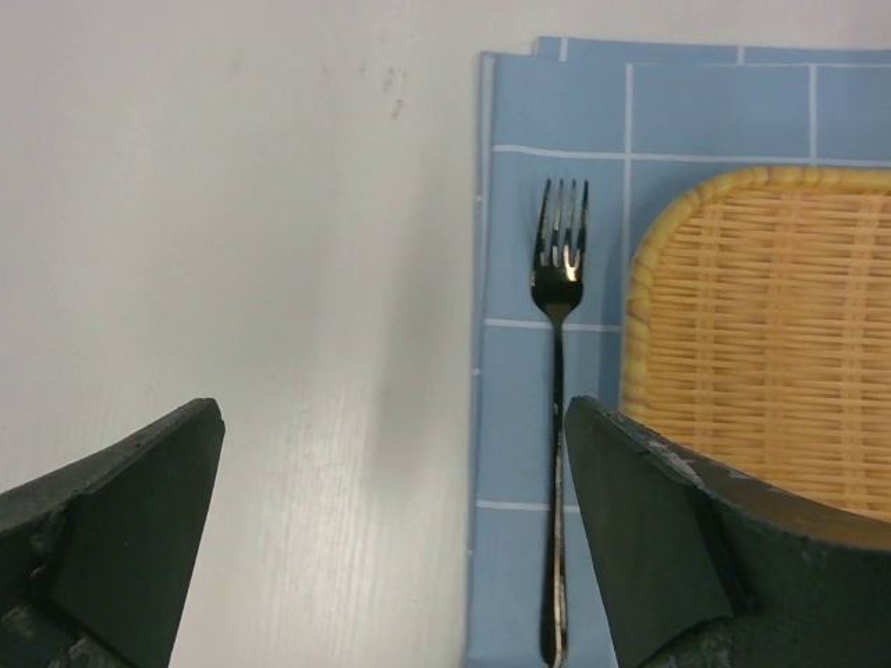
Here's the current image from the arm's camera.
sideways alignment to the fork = 7 cm to the right
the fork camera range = 28 cm
